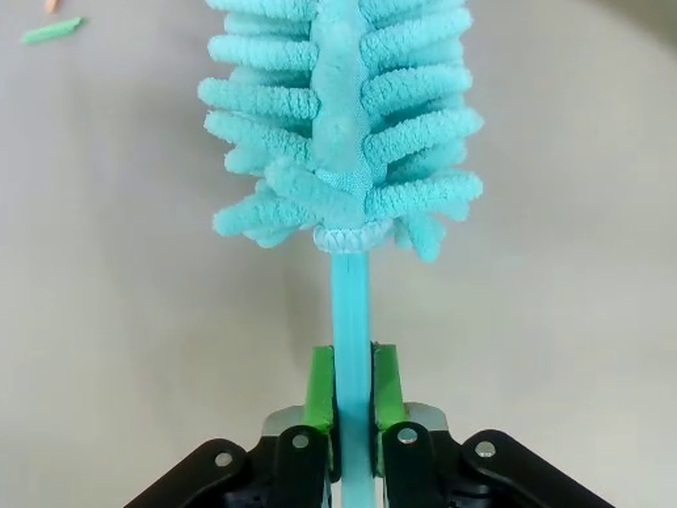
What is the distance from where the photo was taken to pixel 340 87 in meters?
0.098

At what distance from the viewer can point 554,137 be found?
0.211 metres

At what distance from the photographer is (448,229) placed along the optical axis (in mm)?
212

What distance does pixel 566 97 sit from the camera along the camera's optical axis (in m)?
0.208

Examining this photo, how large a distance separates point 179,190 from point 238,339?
0.232 feet

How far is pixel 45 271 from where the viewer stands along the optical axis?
192 millimetres

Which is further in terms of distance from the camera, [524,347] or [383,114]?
[524,347]

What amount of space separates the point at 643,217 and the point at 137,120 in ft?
0.855

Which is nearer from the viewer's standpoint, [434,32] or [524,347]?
[434,32]

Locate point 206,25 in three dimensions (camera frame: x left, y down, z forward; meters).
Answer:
(0.056, -0.097, 0.182)

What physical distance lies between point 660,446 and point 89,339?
36.6cm

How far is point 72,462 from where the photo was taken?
0.212 m

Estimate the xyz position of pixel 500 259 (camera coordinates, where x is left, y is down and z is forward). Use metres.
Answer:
(-0.077, 0.003, 0.219)

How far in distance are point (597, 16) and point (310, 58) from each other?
0.191m

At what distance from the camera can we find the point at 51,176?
0.606 feet

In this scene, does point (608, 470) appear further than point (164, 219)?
Yes

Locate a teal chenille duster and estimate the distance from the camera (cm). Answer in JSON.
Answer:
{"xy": [341, 88], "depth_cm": 9.8}

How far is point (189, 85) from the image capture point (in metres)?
0.186
